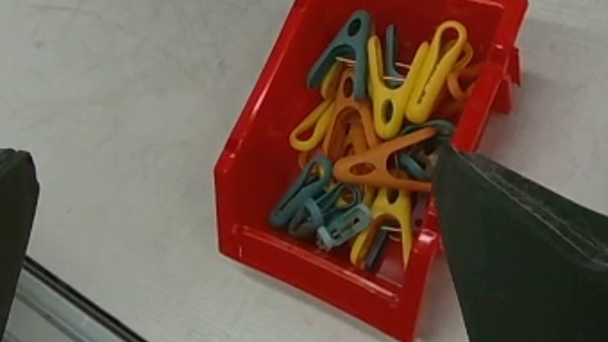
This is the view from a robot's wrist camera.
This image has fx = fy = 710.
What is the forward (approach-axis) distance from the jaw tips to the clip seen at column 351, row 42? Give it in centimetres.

~19.3cm

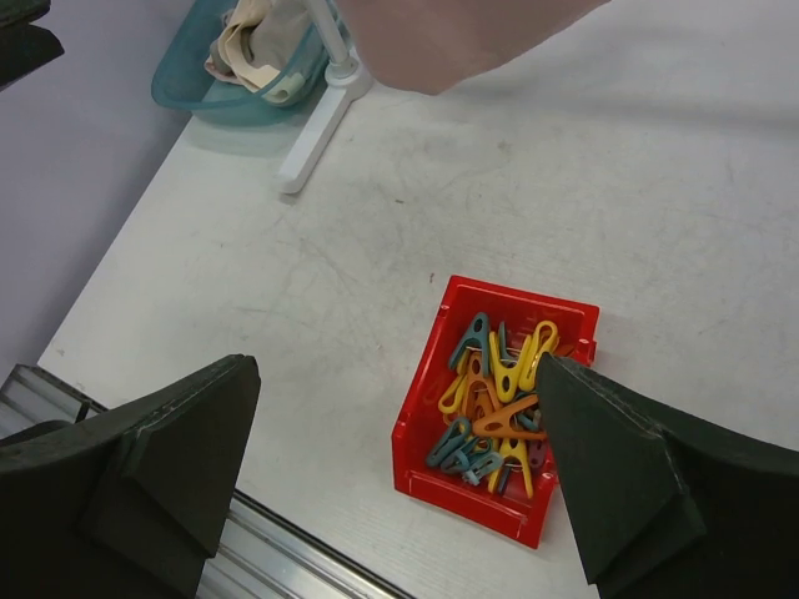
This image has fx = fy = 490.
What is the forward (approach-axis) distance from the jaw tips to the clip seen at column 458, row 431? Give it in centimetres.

~10.2cm

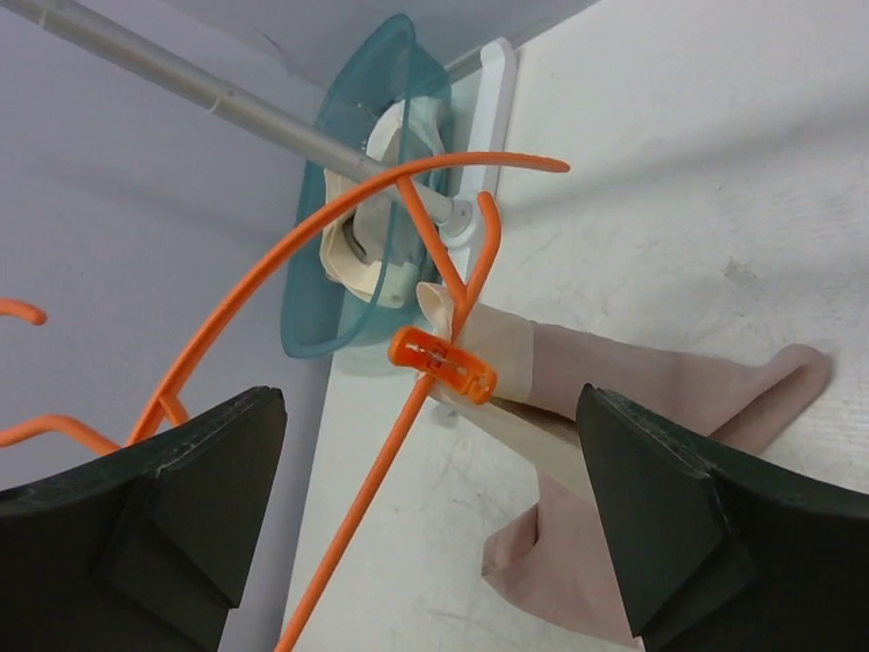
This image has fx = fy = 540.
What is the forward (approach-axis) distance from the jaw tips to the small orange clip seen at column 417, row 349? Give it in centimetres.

~4.7cm

